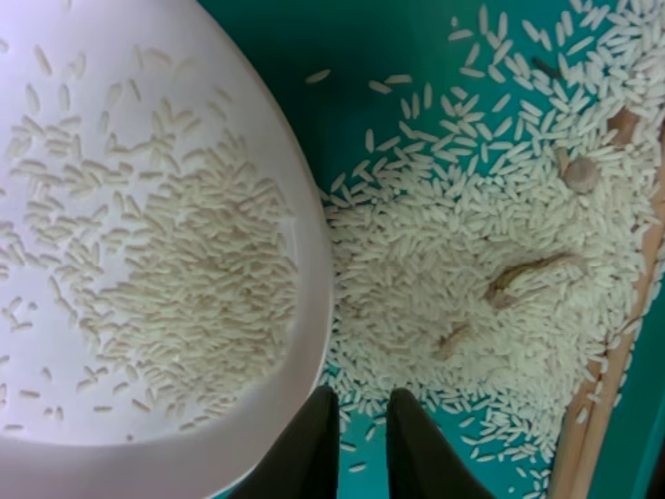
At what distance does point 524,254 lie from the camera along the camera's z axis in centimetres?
13.2

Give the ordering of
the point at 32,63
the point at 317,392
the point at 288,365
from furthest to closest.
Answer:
the point at 288,365 > the point at 32,63 > the point at 317,392

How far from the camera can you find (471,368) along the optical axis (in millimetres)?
149

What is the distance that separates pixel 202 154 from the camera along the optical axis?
4.92 inches

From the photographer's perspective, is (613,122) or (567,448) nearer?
(613,122)

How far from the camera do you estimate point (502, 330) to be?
142 millimetres

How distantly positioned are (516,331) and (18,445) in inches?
7.13

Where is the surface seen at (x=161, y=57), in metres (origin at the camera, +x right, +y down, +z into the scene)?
(-0.043, -0.048, 0.115)

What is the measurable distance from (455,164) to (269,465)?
0.307 ft

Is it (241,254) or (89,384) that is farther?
(89,384)

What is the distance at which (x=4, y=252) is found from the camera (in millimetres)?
139

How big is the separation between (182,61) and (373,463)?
149 millimetres

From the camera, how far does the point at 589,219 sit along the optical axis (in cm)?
12.7

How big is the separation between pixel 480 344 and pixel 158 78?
0.403 ft

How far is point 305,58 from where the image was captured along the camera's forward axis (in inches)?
4.62

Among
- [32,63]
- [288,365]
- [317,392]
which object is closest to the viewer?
[317,392]

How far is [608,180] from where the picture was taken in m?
0.122

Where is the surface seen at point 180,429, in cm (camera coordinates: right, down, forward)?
(-5.4, 6.4, 16.3)

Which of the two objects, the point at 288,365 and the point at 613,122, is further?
the point at 288,365

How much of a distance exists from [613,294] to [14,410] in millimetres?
205

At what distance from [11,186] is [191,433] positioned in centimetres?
9.8

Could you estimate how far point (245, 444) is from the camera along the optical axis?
154 mm

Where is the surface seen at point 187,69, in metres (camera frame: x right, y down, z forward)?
(-0.037, -0.046, 0.117)
